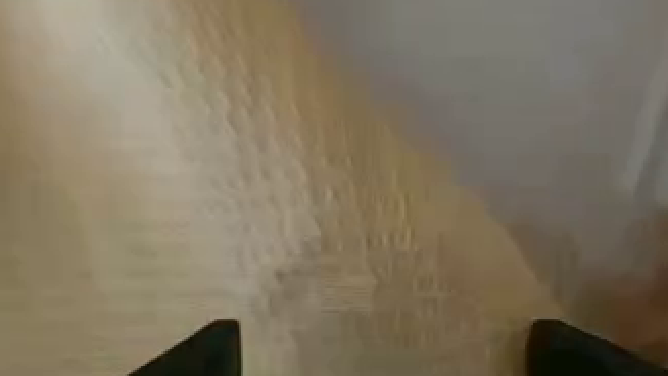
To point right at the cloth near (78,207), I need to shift 0.06 meters to the left and 0.02 meters up.
